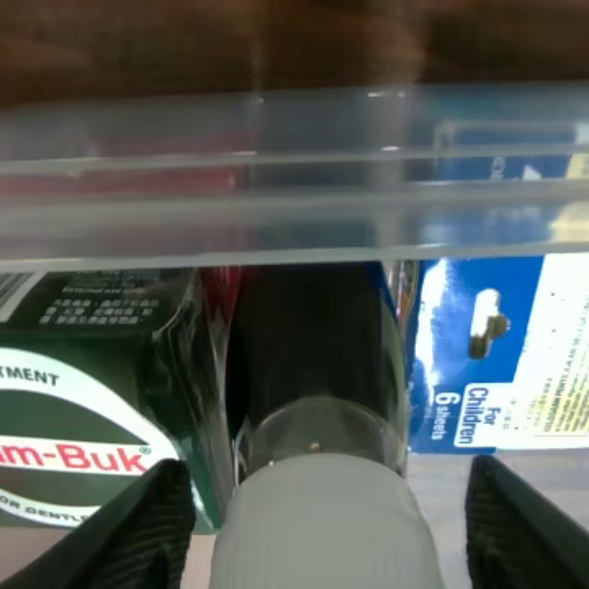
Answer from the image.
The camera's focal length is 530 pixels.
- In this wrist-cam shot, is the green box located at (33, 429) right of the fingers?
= nope
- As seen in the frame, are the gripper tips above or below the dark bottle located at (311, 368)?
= below
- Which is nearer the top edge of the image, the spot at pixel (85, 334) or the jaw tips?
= the spot at pixel (85, 334)
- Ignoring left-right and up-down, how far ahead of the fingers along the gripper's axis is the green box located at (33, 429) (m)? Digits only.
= 0.009
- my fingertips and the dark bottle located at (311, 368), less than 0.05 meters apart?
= yep
